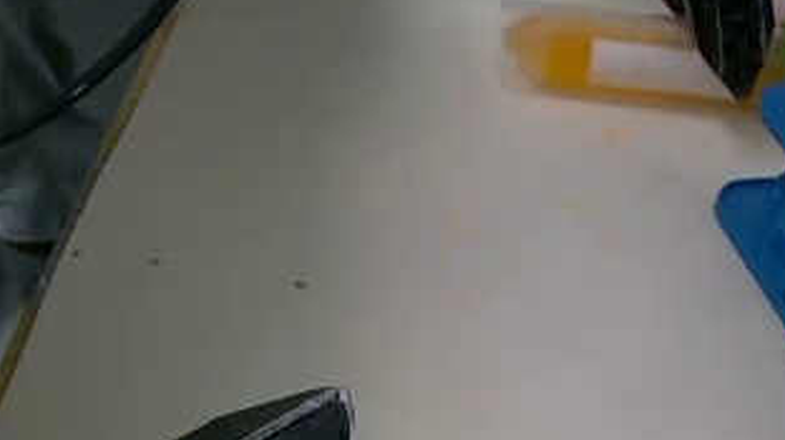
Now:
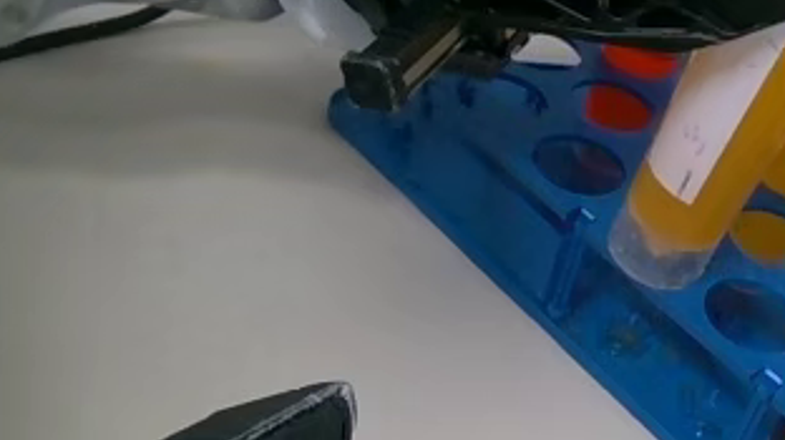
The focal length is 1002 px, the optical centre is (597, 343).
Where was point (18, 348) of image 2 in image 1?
[362, 363]
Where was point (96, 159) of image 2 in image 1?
[486, 200]
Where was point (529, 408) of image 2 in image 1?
out of view
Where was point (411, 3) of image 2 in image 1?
moved
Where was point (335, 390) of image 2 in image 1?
on the gripper
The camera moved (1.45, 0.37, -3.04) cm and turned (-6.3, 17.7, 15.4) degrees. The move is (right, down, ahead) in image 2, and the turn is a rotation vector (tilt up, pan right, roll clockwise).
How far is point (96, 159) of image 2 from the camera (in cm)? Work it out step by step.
In image 1: (486, 200)
Lens distortion: small
Without the rotation = (486, 200) rotated by (6.3, -17.7, -15.4) degrees = (92, 150)
Disparity in y = 150 − 159 = -9 px, too small to triangulate
Depth ≈ 30.8 cm
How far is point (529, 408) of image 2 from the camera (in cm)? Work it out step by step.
In image 1: out of view, so can't triangulate
Depth ≈ 28.6 cm
